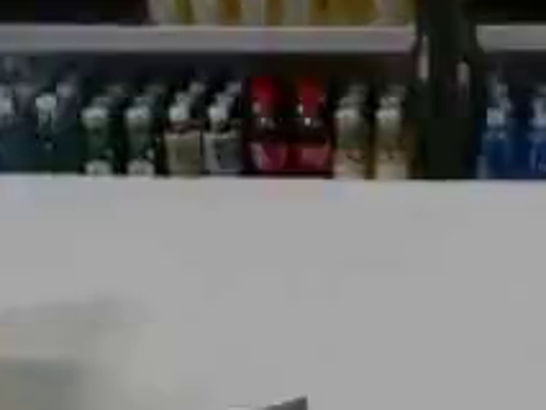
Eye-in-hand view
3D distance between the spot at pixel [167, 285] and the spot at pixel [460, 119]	0.86 m.
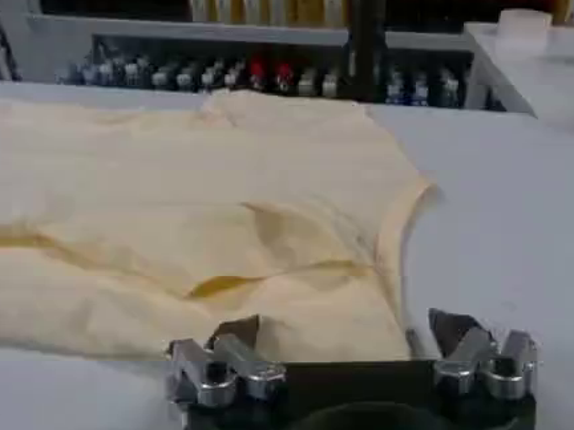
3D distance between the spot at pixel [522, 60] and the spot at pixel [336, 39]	0.58 m.
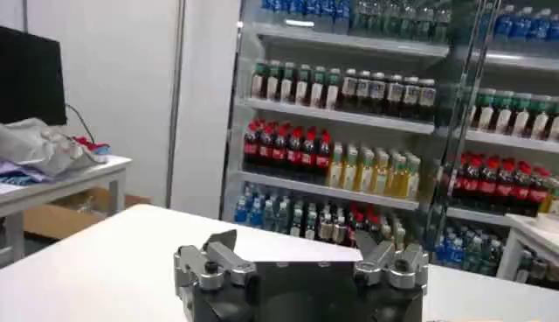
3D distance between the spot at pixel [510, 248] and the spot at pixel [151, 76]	2.28 m.
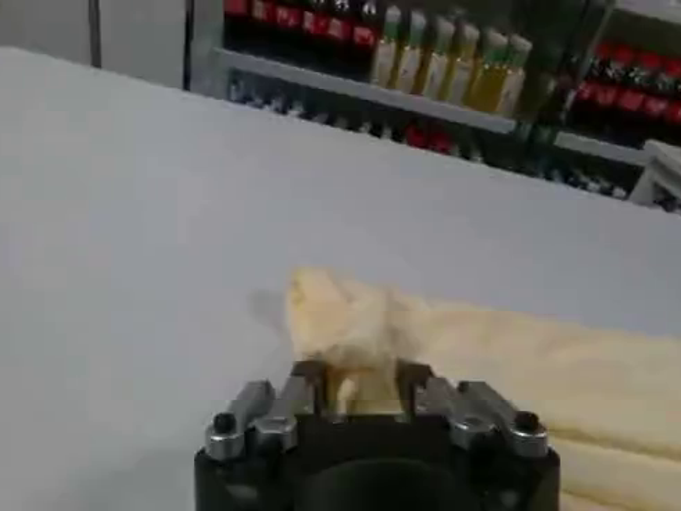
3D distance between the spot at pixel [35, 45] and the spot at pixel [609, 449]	2.39 m.
